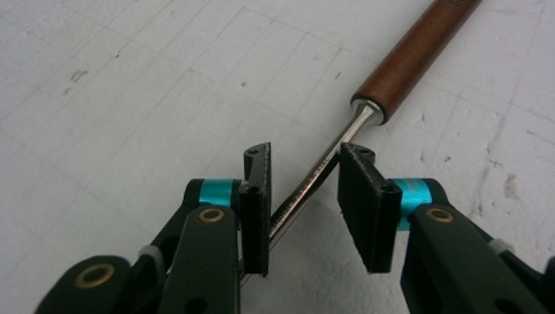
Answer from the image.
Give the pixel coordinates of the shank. [319, 172]
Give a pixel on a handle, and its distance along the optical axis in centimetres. [420, 53], 12.0 centimeters
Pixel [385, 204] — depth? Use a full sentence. Pixel [385, 204] appears at a camera distance of 6.9 centimeters.
